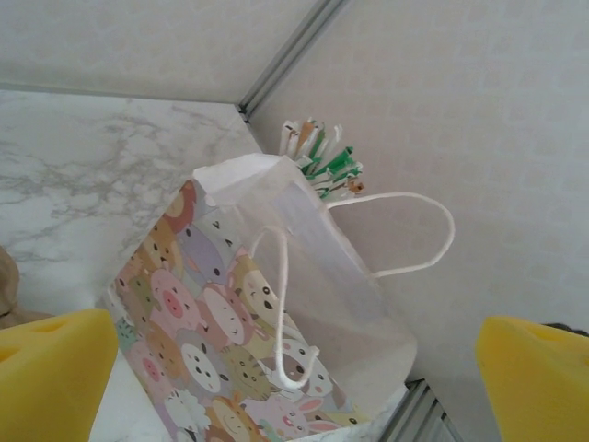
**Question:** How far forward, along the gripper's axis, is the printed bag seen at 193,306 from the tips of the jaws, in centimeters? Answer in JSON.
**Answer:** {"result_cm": 15.2}

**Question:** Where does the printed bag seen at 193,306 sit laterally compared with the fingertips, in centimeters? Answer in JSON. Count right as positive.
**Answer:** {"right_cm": -8.5}

